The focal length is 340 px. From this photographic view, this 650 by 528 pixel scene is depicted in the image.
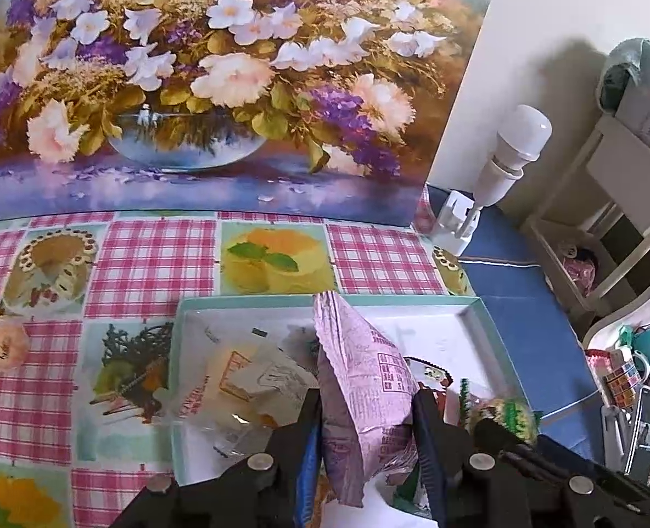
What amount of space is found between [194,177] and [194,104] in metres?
0.080

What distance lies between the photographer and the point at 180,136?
30.9 cm

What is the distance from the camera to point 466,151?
496mm

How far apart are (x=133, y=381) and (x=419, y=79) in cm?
39.7

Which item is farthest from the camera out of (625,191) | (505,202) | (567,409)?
(505,202)

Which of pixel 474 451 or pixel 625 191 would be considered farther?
pixel 625 191

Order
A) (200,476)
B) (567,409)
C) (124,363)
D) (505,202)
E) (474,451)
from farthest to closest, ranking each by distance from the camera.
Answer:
(505,202), (567,409), (124,363), (200,476), (474,451)

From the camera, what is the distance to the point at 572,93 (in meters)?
0.395

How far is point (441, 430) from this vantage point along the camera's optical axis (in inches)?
3.33

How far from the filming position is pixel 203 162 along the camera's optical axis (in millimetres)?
330

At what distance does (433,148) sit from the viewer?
374mm

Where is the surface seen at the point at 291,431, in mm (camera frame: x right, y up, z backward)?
(-11, -48, -88)

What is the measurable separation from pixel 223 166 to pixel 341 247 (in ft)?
0.518

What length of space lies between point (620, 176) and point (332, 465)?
1.943 ft

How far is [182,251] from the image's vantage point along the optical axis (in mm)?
316

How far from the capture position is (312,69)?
0.301 m

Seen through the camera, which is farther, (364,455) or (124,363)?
(124,363)

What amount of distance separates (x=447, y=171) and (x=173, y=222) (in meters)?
0.421

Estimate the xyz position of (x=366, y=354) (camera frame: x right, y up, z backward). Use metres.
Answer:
(0.014, -0.031, -0.112)

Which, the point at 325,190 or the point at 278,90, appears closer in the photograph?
the point at 278,90

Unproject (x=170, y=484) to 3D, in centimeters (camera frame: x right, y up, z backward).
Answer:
(-4.0, -5.1, -6.3)

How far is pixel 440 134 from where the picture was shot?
0.365 m

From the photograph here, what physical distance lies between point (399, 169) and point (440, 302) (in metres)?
0.166
